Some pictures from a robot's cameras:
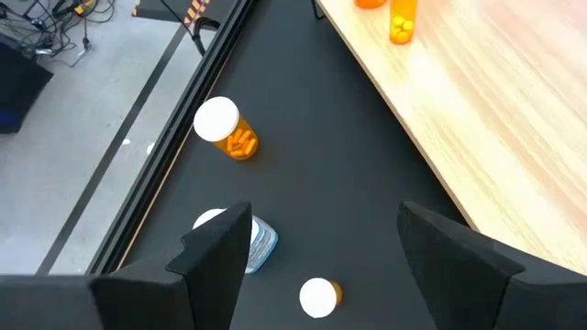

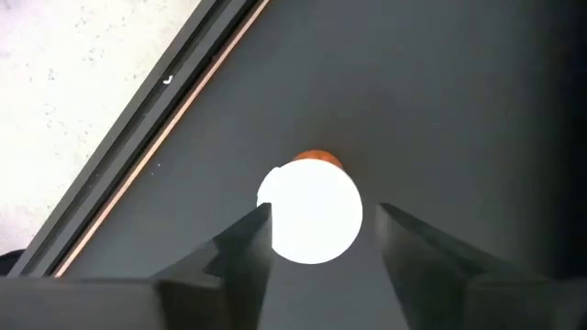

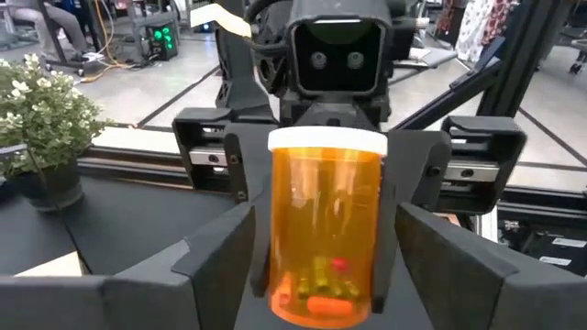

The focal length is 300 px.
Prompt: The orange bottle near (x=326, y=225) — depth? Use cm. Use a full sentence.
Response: Relative to the camera, the orange bottle near (x=326, y=225) sits at a depth of 9.6cm.

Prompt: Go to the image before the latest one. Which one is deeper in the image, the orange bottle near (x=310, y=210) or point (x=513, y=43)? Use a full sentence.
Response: Checking point (x=513, y=43) against the orange bottle near (x=310, y=210), the farther from the camera turns out to be point (x=513, y=43).

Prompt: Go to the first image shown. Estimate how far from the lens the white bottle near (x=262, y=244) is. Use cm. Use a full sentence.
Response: The range from the camera to the white bottle near (x=262, y=244) is 26.6cm.

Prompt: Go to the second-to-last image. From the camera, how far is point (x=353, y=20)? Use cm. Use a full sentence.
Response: In camera coordinates, point (x=353, y=20) has a depth of 16.5cm.

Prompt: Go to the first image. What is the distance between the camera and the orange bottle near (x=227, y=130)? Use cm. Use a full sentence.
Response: The camera is separated from the orange bottle near (x=227, y=130) by 28.0cm.

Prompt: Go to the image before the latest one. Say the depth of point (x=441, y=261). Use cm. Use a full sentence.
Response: The distance from the camera to point (x=441, y=261) is 6.5cm.

